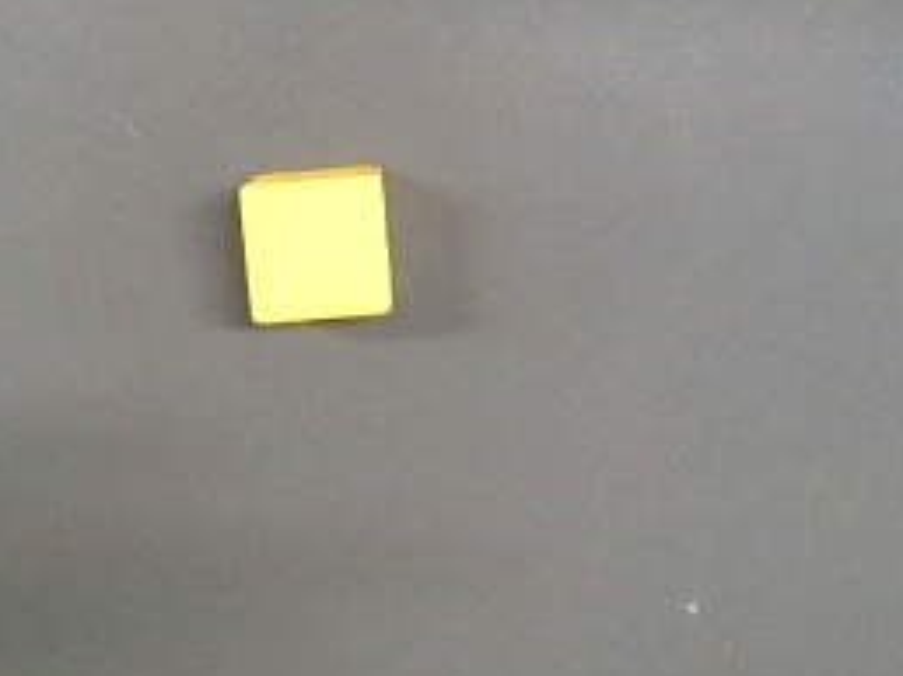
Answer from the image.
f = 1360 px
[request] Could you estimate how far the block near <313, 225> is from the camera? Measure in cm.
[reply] around 47.4 cm
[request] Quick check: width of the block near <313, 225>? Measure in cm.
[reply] around 4.9 cm
